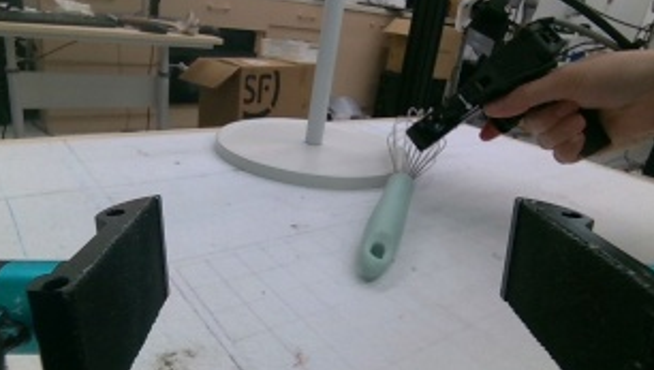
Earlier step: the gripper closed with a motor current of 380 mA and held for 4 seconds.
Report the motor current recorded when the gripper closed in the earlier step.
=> The motor current recorded was 380 mA.
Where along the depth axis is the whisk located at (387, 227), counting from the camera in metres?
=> 0.318
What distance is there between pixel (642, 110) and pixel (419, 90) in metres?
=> 1.365
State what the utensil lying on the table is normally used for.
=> It is normally used for beating or mixing ingredients such as eggs or cream.
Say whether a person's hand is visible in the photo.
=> Yes, a person's hand is visible on the right side.
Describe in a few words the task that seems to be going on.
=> Picking up or handling a whisk
